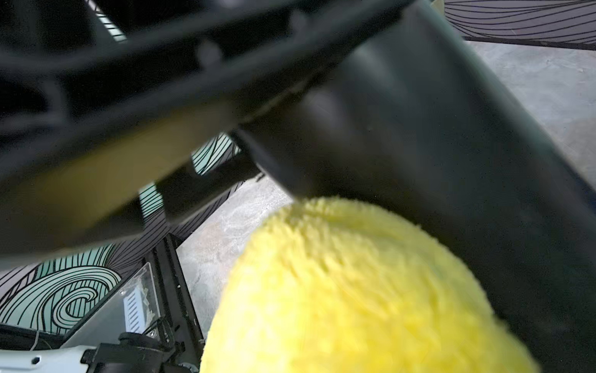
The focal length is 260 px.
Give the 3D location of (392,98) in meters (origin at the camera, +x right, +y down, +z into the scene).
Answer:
(0.023, -0.020, 0.062)

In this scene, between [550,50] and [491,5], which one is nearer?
[550,50]

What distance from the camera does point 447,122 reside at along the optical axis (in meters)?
0.062

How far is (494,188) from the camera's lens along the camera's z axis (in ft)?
0.208

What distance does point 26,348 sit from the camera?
0.518 metres

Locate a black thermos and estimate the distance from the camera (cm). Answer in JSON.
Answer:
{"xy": [443, 145], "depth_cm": 6.3}

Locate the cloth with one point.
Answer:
(363, 305)

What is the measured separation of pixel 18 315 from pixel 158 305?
0.279 m

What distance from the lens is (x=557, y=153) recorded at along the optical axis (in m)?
0.068

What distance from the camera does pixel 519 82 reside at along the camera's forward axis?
1.345ft

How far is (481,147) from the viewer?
0.207ft

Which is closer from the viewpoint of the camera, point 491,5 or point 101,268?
point 491,5

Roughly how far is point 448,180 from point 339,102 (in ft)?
0.106

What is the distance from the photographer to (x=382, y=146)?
2.51 inches

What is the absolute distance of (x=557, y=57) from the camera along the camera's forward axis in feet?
1.322

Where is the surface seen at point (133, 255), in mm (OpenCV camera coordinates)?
(-367, 143, 588)

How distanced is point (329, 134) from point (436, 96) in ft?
0.089

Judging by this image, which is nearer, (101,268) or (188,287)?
(188,287)
